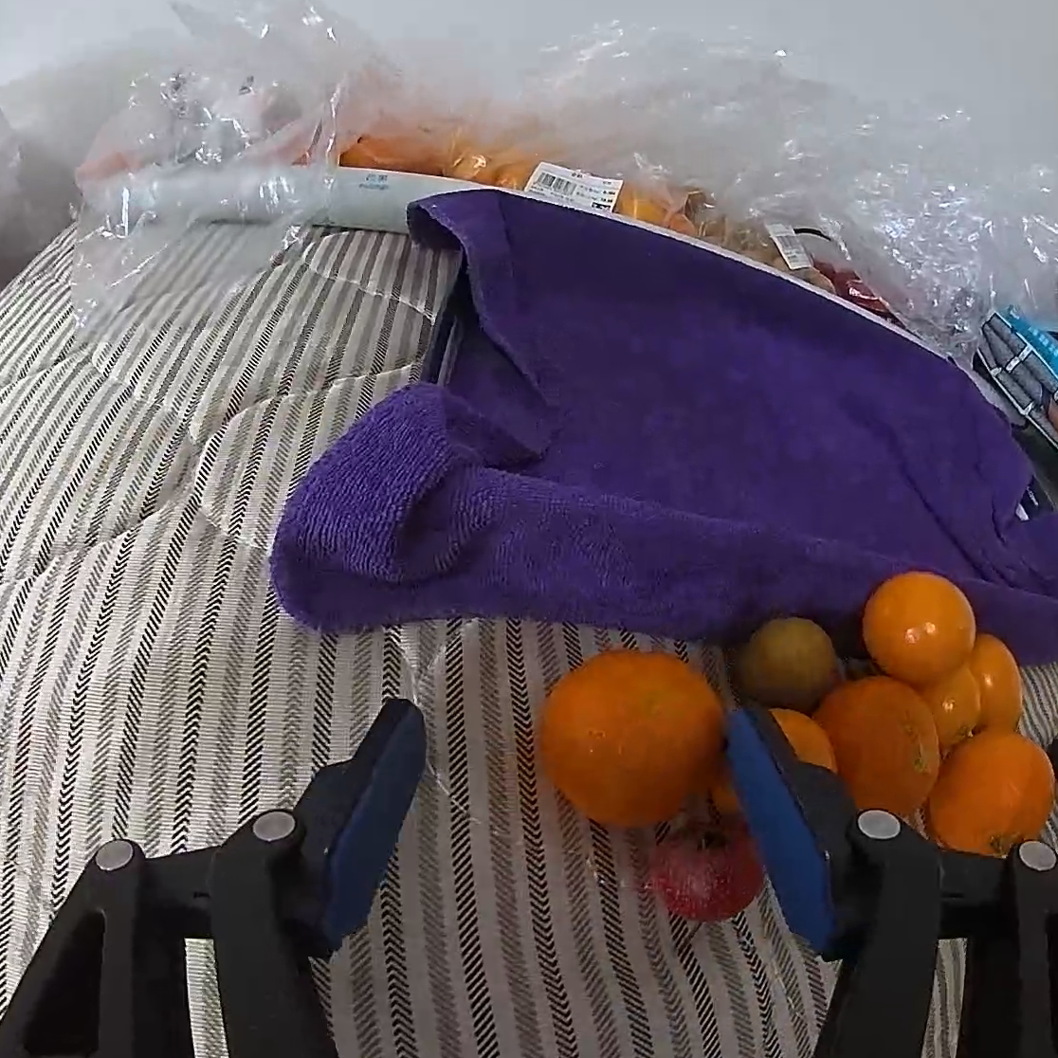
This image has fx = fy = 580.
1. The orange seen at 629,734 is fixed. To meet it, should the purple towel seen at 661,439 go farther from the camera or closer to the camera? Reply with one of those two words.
closer
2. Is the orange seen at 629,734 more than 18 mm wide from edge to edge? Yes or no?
yes
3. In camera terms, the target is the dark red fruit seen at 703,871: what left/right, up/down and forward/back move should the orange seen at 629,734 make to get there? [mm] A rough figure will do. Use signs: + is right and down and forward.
16, 31, -3
